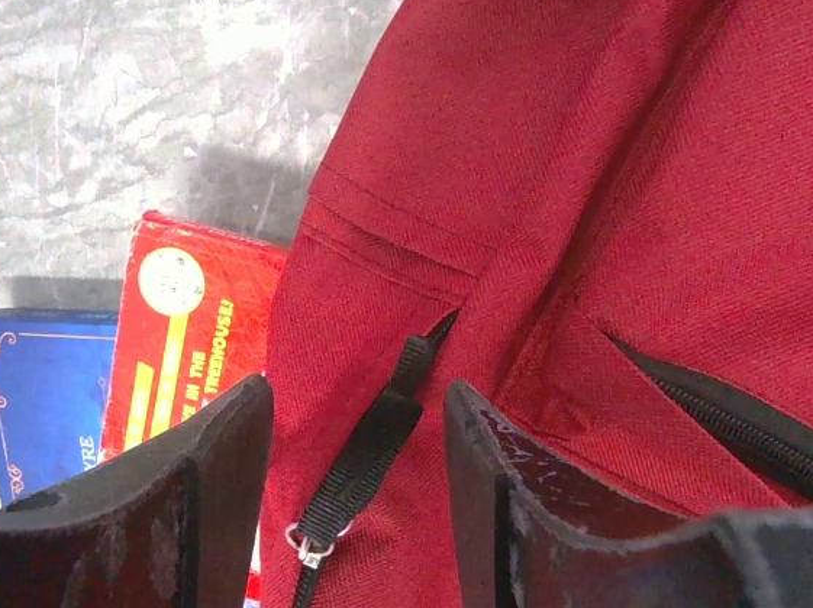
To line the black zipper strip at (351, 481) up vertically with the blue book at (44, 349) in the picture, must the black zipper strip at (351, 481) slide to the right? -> no
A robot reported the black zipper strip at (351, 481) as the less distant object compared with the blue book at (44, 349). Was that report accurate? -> yes
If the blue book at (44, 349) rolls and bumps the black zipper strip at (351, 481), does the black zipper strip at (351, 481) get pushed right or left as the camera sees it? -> right
